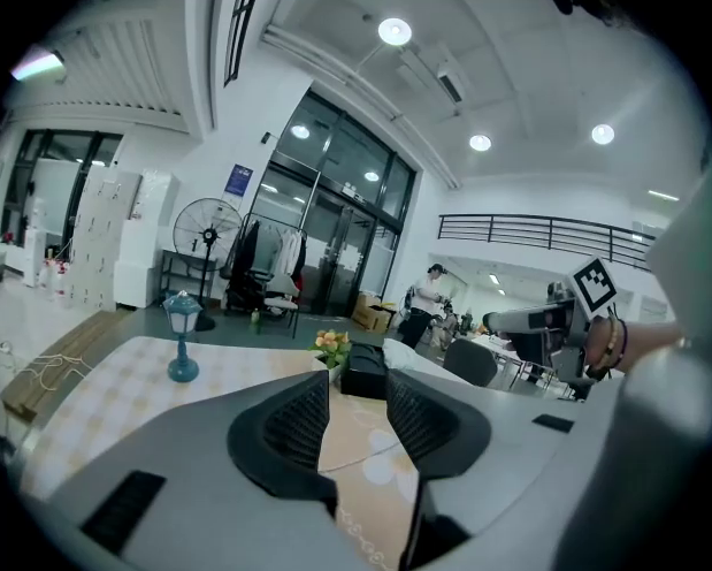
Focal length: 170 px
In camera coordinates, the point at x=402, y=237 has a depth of 478 cm.
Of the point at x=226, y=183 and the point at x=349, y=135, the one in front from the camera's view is the point at x=226, y=183.
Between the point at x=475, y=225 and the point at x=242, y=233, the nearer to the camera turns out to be the point at x=242, y=233.
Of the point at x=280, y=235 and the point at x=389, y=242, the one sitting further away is the point at x=389, y=242.
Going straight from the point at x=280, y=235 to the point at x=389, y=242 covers 303 cm.
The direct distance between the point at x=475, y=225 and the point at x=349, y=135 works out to 426 cm.
